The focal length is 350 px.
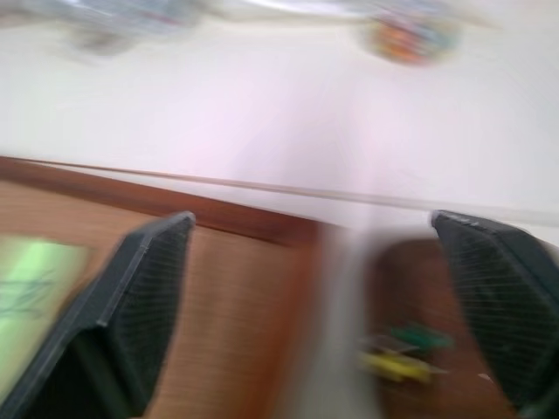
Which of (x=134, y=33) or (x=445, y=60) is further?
(x=134, y=33)

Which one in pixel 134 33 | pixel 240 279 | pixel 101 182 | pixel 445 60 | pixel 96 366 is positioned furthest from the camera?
pixel 134 33

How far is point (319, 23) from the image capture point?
308 mm

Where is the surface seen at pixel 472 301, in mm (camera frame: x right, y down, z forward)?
(47, 22, 81)

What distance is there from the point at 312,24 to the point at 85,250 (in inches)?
10.51

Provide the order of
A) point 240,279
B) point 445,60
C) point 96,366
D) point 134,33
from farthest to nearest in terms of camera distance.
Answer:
1. point 134,33
2. point 445,60
3. point 240,279
4. point 96,366

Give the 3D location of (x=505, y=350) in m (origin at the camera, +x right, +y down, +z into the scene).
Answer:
(0.047, 0.029, 0.069)

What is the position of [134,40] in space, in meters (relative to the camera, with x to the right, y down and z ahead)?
(-0.144, -0.174, 0.349)

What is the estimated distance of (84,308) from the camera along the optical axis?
59mm

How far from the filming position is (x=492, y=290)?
0.237 feet

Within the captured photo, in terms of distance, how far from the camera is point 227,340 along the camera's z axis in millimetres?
140

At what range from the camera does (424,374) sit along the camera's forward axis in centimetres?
11.1

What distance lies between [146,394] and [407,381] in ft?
0.277

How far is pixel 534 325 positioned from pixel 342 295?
3.54 inches

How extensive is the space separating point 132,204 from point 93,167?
0.178 feet

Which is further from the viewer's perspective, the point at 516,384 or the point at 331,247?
the point at 331,247

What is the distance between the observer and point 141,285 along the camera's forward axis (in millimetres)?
67

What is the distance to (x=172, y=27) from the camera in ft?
1.162

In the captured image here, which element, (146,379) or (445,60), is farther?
(445,60)

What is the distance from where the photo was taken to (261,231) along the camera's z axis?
17.6 centimetres

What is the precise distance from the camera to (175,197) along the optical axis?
0.647 ft

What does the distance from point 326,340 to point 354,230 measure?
58 mm

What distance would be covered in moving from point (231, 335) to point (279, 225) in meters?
0.060
